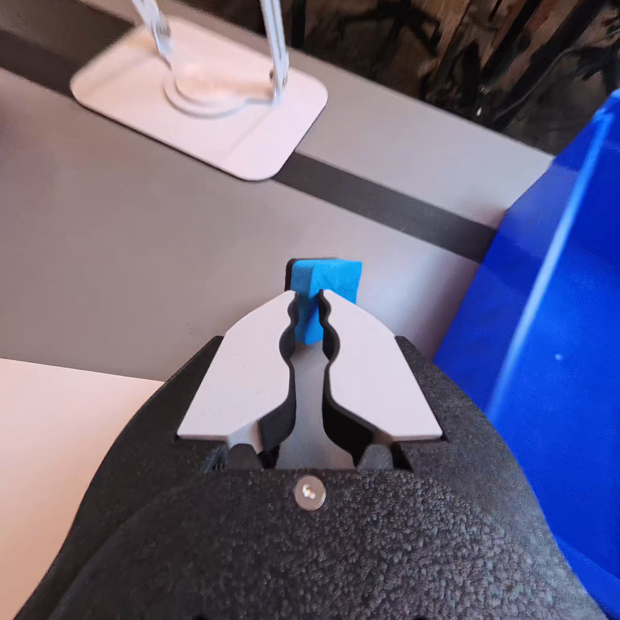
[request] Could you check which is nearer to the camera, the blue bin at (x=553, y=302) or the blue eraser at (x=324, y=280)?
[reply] the blue eraser
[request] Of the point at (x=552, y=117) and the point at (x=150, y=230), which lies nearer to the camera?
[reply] the point at (x=150, y=230)
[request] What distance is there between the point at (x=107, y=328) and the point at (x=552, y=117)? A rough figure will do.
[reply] roughly 232 centimeters
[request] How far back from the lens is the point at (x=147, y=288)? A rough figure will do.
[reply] roughly 21 centimeters
